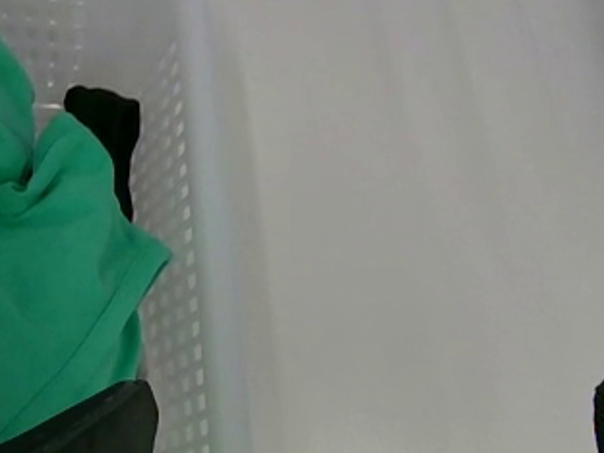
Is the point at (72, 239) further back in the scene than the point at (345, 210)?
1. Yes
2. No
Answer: 2
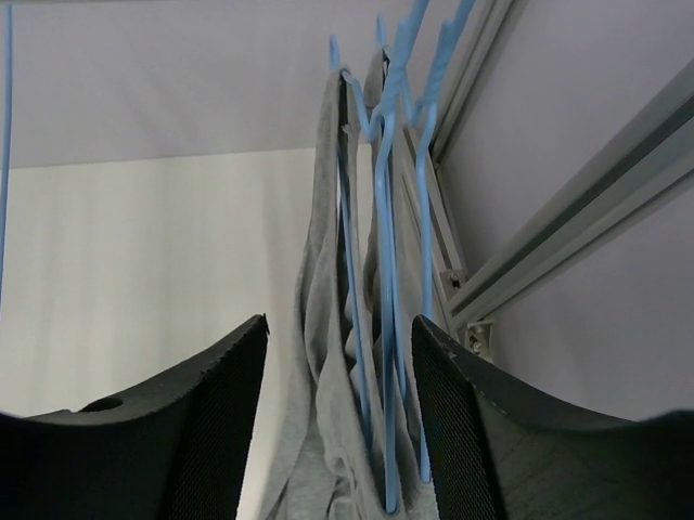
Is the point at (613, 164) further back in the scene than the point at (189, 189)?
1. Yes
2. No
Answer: 2
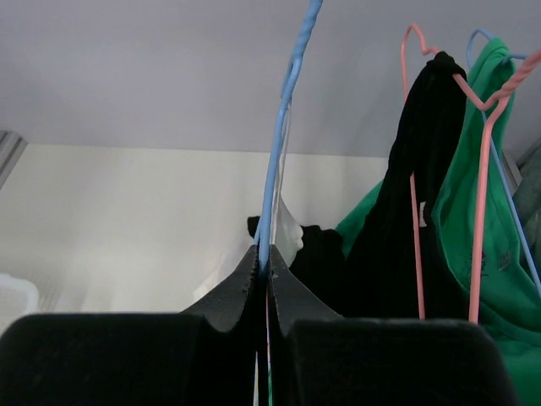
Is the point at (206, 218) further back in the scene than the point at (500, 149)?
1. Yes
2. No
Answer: 1
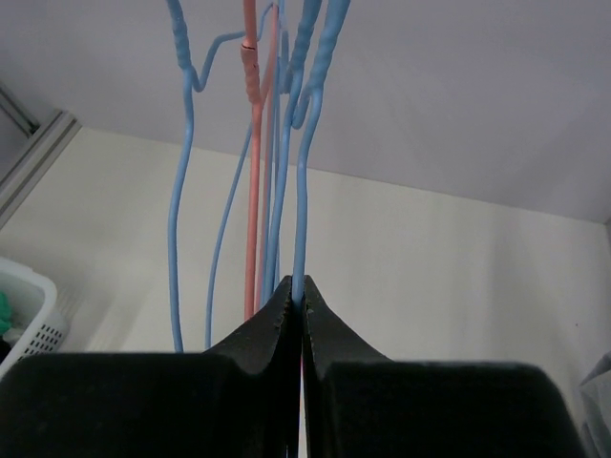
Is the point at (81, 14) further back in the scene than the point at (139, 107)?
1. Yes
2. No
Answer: 2
